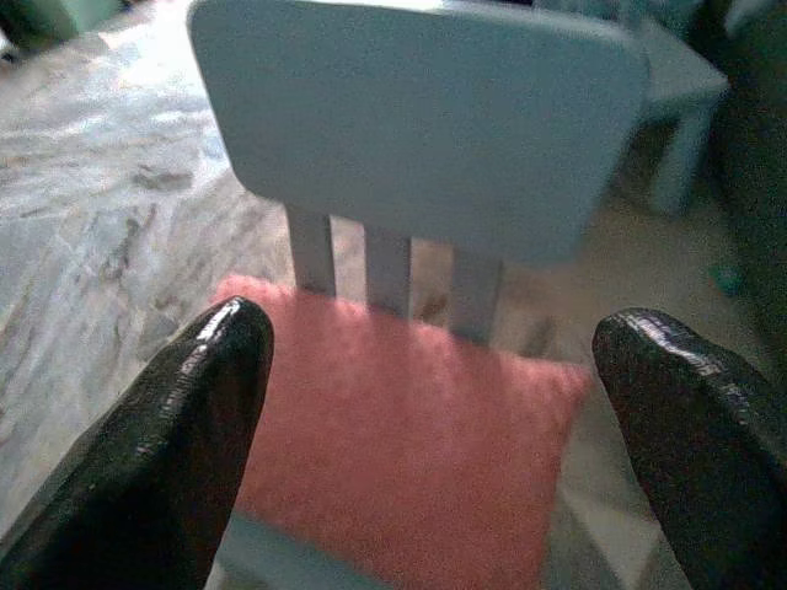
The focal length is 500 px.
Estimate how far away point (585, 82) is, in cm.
31.8
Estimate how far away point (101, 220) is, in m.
1.254
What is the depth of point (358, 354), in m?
0.479
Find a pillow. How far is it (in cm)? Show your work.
Position in the image: (406, 455)
Edges: (341, 559), (410, 322)
Size in pixels = sqrt((410 - 341)^2 + (559 - 322)^2) = 247 px
Actual size: about 22.0 cm
Depth = focal length * actual size / size in pixels = 500 * 22.0 / 247 = 44.5 cm
